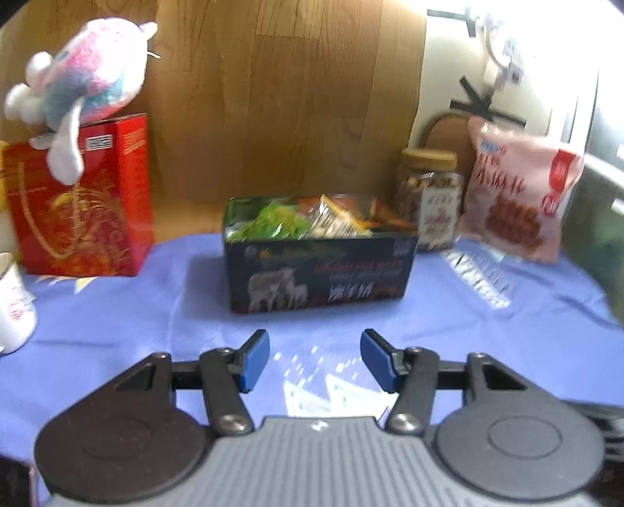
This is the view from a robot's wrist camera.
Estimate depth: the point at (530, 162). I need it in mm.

about 374 millimetres

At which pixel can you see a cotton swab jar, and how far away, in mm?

I don't see the cotton swab jar anywhere in the frame.

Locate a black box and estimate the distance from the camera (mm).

(319, 269), 279 millimetres

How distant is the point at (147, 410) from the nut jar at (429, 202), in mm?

about 416 millimetres

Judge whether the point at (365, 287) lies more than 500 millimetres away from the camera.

no

